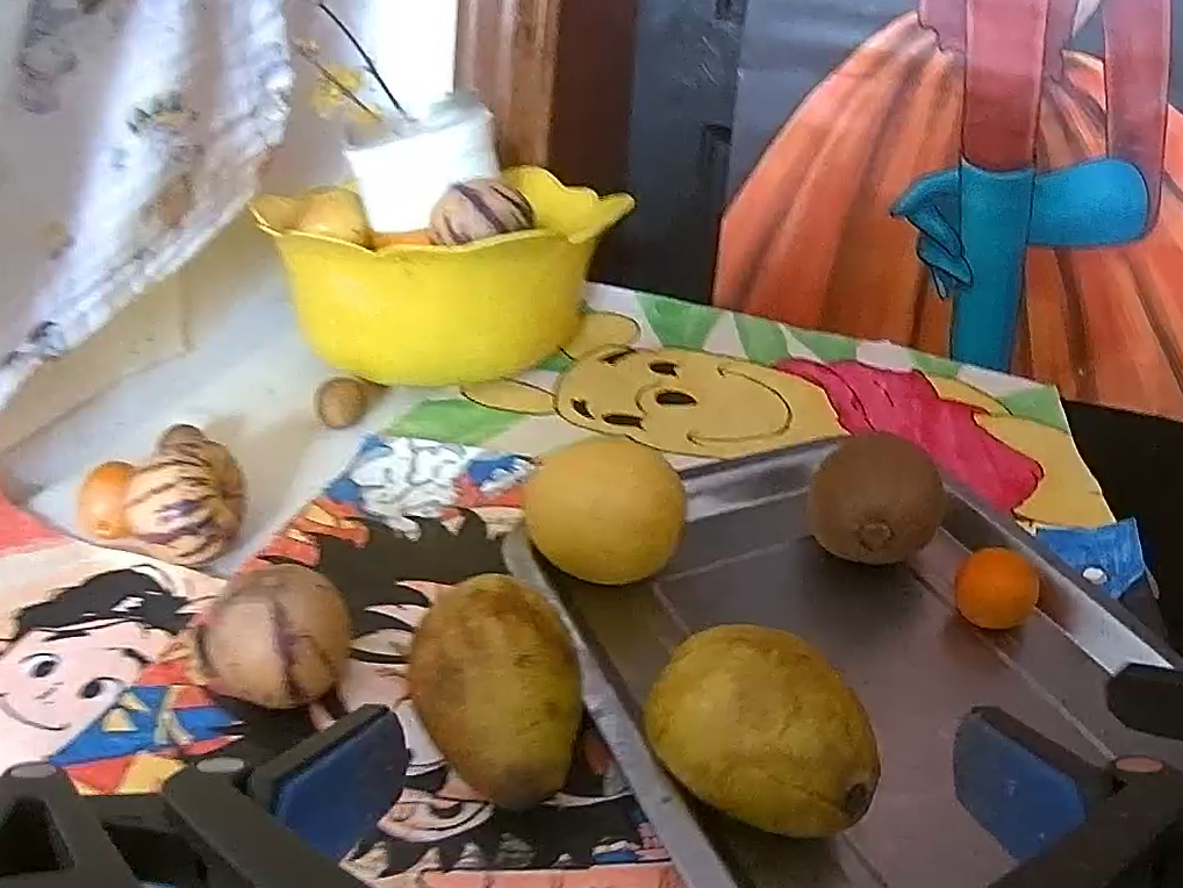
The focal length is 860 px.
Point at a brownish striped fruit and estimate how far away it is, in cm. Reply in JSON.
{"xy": [274, 634], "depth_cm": 24.1}
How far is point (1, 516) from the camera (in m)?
0.307
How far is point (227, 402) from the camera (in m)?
0.442
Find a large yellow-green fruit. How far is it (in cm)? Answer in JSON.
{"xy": [603, 508], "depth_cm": 31.3}
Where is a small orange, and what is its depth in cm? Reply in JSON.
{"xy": [997, 587], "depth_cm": 30.9}
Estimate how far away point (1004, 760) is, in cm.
12.2
